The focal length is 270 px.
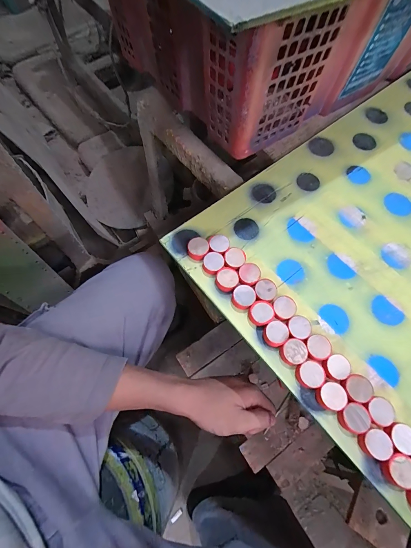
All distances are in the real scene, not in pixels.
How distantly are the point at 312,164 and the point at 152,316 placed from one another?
30.0 cm

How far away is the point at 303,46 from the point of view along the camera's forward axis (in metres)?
0.25

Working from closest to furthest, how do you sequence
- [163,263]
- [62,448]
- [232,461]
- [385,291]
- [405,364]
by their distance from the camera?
[405,364] → [385,291] → [62,448] → [163,263] → [232,461]

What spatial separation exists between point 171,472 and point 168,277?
1.457ft

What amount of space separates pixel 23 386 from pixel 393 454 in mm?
342

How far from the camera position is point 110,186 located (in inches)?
38.75

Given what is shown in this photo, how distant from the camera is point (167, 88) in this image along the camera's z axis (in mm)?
390

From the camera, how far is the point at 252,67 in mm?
244

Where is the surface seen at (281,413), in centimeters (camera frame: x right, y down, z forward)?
(14.8, 27.0, 52.6)

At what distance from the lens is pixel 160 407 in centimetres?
31.2

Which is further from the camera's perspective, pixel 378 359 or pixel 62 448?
pixel 62 448

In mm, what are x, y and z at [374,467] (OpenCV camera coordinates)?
(134, 153, 216)

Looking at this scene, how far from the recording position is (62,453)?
0.33 m

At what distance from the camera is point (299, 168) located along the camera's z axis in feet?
1.12

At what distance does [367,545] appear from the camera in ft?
2.24

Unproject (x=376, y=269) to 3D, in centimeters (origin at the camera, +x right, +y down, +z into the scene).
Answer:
(18.2, -0.5, 28.7)

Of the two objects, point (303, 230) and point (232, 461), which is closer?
point (303, 230)

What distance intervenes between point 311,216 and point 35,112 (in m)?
1.46

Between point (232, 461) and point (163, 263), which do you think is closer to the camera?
point (163, 263)

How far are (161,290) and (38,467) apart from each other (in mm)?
256

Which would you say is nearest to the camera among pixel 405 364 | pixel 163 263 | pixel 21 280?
pixel 405 364

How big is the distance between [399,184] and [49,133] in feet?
4.22

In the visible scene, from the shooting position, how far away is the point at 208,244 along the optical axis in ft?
0.92
